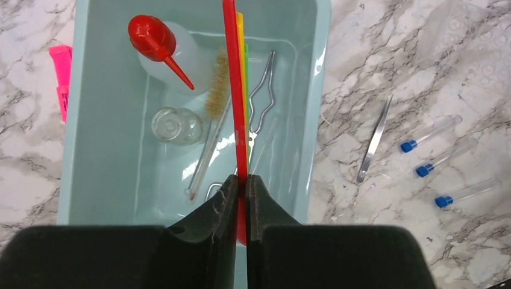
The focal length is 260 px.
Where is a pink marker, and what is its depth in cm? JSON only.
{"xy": [61, 78], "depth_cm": 35.8}
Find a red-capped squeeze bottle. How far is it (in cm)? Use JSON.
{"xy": [163, 45], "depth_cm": 22.0}
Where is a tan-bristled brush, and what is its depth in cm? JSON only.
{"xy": [218, 90], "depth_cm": 34.2}
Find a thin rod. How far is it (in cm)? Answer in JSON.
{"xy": [205, 159], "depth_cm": 36.0}
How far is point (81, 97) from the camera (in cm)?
21.9
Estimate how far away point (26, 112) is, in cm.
37.6
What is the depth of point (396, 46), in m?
0.345
